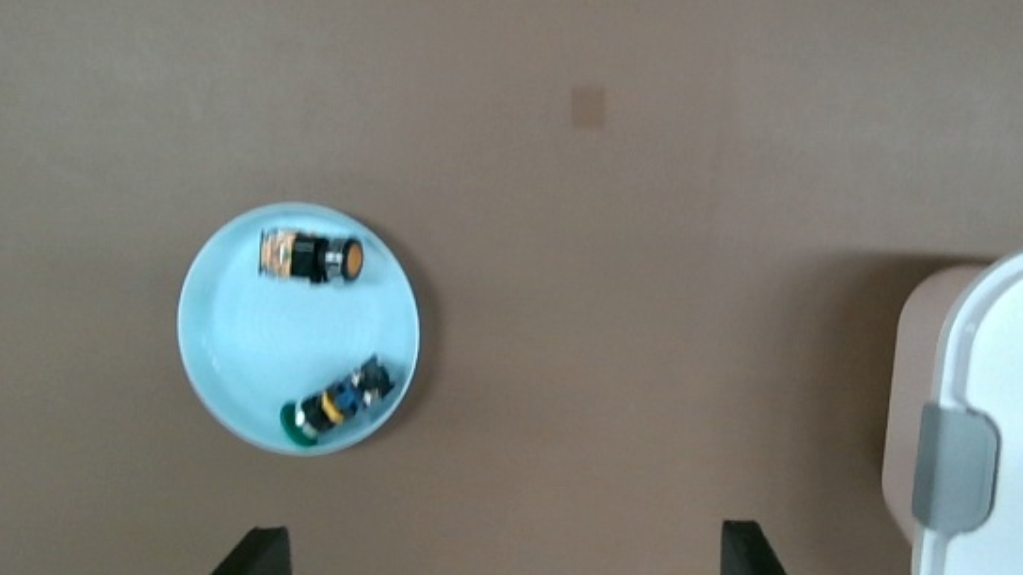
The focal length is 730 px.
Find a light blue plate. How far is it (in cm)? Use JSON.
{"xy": [264, 342], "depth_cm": 55.7}
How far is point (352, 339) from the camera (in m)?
0.550
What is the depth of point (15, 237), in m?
0.568
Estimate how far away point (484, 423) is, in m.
0.548
